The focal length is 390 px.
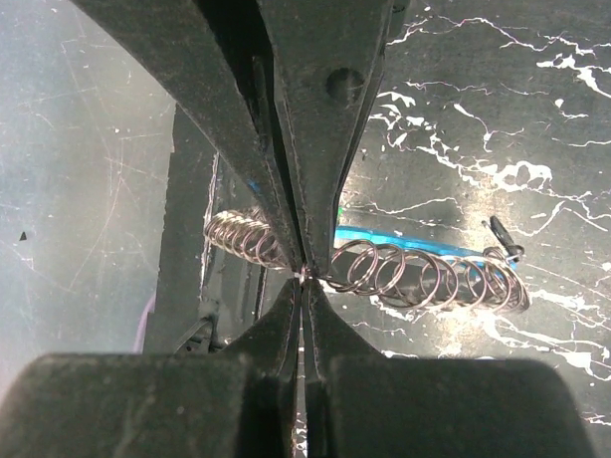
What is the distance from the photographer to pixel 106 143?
43.7cm

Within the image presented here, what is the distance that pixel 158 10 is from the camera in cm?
6.2

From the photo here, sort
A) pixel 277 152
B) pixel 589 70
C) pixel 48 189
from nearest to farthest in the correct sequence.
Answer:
pixel 277 152 → pixel 589 70 → pixel 48 189

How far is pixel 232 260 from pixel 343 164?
32.4cm

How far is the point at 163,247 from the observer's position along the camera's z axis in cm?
42.5

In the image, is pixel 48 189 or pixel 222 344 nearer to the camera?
pixel 222 344

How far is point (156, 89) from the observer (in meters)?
0.41

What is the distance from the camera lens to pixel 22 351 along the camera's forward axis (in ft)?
1.64

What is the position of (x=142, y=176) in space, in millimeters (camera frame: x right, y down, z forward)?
(-178, -57, 426)

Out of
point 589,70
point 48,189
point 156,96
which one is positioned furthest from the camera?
point 48,189

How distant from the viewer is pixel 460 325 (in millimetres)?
344

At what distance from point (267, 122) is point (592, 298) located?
1.111ft

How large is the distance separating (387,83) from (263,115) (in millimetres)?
288

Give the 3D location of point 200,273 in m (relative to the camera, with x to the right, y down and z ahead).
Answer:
(-0.111, 0.047, 0.413)

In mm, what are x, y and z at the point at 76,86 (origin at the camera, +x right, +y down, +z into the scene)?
(-261, -163, 443)

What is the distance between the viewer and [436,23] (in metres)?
0.33

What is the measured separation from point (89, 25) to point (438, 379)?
1.735 feet

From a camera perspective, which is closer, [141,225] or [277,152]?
[277,152]

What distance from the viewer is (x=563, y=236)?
316mm

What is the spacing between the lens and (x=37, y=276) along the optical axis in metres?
0.48

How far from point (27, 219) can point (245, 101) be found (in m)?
0.52

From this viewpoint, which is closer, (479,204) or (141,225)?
(479,204)

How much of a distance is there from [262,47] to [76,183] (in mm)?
453
